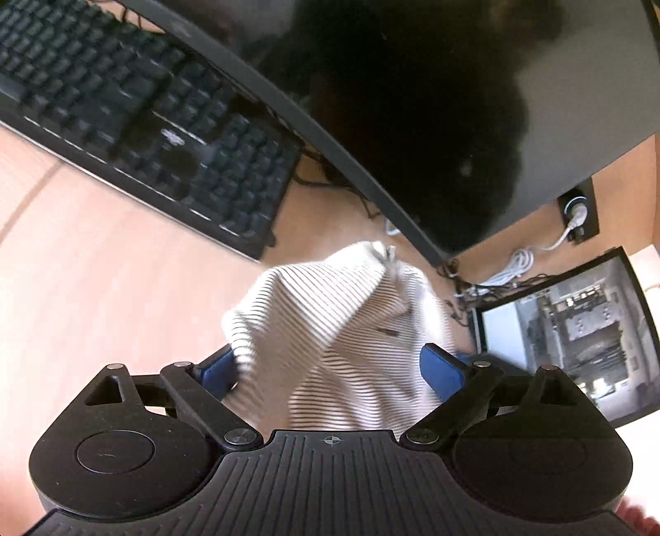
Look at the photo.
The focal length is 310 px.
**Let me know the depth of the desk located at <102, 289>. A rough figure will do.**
14 centimetres

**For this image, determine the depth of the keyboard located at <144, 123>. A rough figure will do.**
17 centimetres

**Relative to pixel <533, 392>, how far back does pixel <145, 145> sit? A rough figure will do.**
11 centimetres

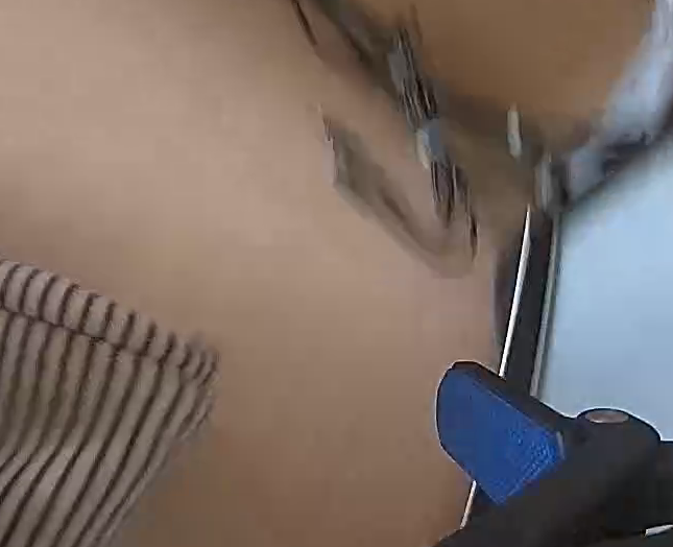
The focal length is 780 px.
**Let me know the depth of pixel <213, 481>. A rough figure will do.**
25 centimetres

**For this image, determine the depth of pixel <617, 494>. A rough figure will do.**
8 centimetres

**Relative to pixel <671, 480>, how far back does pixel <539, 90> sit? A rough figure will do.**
37 centimetres

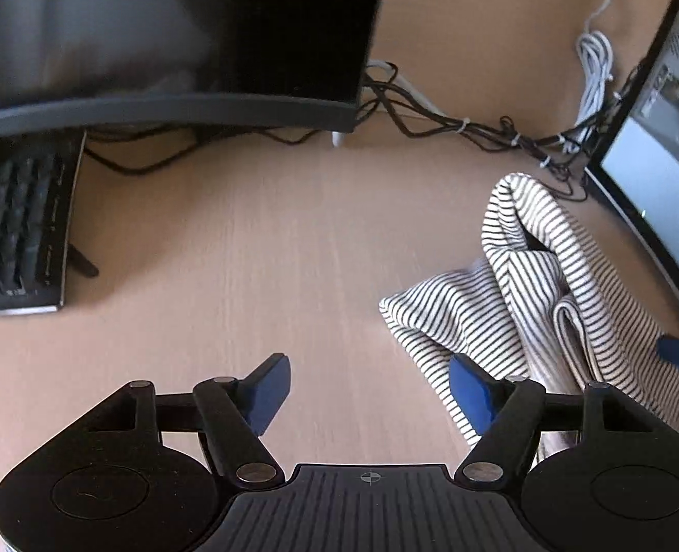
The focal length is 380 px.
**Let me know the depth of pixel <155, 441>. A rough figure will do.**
7 centimetres

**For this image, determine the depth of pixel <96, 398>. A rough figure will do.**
16 centimetres

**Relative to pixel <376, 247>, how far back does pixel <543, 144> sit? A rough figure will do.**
16 centimetres

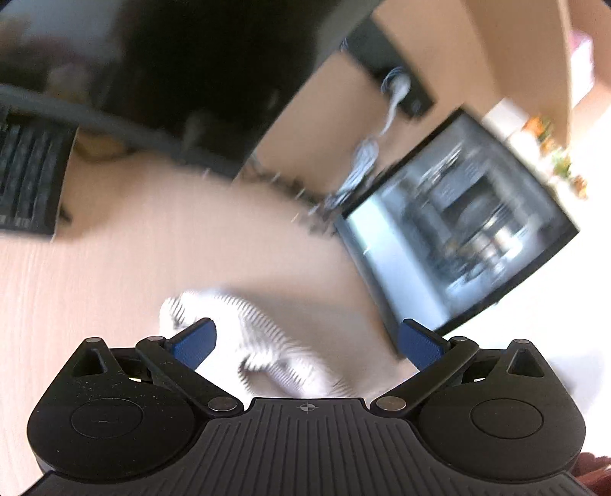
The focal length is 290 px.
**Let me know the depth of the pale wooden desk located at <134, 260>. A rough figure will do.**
26 centimetres

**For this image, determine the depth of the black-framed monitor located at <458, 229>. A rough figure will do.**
48 centimetres

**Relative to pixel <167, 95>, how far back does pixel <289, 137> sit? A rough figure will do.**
31 centimetres

